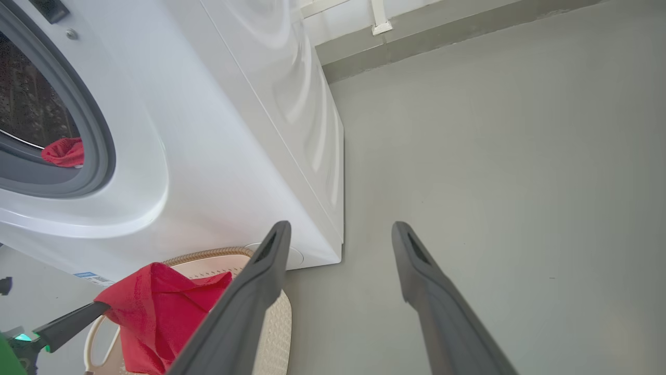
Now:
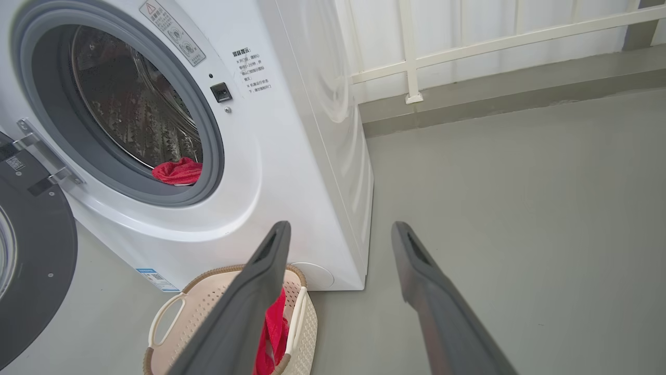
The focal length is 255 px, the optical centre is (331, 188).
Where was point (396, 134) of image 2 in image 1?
[365, 73]
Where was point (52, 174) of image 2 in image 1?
out of view
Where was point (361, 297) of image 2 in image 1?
[338, 270]
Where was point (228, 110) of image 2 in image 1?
[72, 35]
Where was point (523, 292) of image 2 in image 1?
[526, 241]
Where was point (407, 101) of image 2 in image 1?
[374, 32]
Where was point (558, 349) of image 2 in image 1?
[571, 305]
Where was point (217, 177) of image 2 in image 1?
[108, 151]
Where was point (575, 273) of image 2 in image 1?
[584, 212]
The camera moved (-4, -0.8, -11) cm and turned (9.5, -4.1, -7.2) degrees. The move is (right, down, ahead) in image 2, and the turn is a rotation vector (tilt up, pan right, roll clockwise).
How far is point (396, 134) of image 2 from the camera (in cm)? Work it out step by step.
In image 1: (365, 73)
Lens distortion: small
With the camera's turn undone = (365, 73) rotated by (-9.5, 4.1, 7.2) degrees = (392, 125)
Disparity in y = 125 - 134 = -9 px, too small to triangulate
Estimated depth ≈ 101.7 cm
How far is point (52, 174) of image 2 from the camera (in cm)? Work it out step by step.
In image 1: out of view, so can't triangulate
Estimated depth ≈ 43.8 cm
